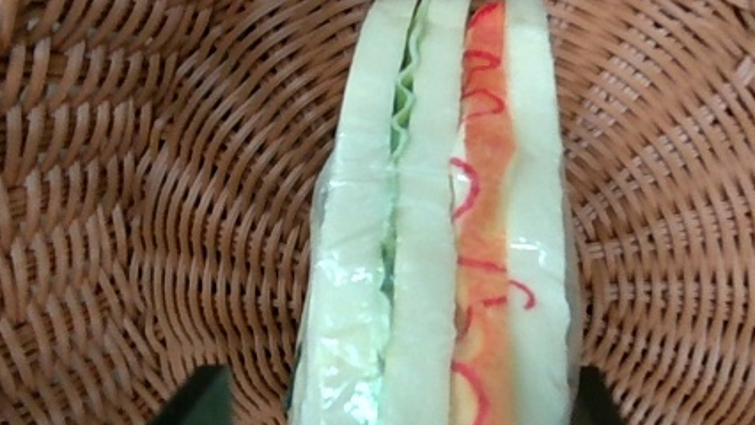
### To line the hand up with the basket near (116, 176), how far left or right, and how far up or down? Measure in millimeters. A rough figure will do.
Left: 92 mm, up: 41 mm

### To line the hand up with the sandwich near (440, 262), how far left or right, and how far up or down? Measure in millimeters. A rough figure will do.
Right: 9 mm, up: 38 mm

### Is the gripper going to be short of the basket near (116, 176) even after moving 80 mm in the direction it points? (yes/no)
No

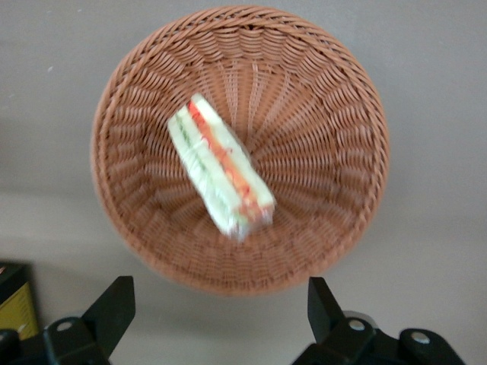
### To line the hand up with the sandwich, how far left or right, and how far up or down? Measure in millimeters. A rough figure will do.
Left: 8 mm, up: 49 mm

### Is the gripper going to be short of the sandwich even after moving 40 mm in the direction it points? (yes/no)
Yes

